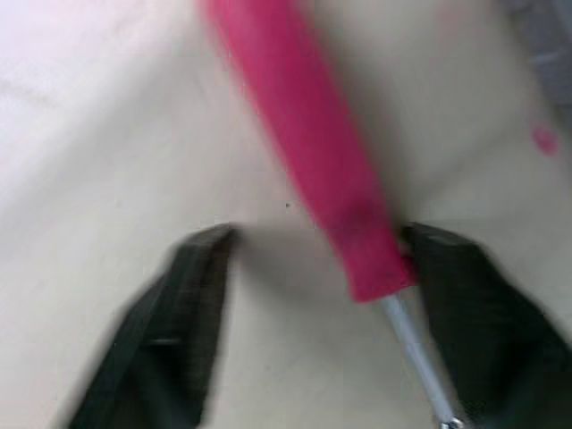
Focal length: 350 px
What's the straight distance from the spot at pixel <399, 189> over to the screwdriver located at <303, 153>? 3.0 centimeters
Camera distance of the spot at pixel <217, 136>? 9.5 centimeters
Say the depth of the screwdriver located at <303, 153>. 8.5 centimeters
